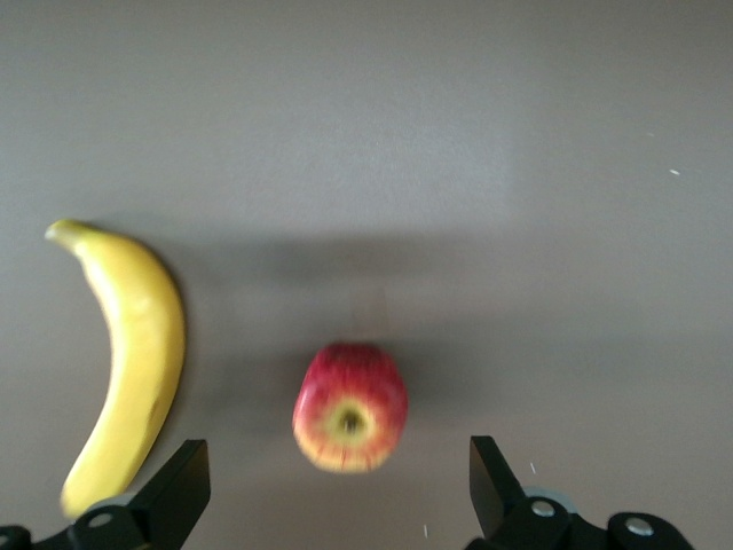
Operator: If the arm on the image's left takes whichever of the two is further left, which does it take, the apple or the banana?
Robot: The banana
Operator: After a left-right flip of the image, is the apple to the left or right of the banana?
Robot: Left
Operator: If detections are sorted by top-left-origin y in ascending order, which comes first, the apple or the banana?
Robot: The banana
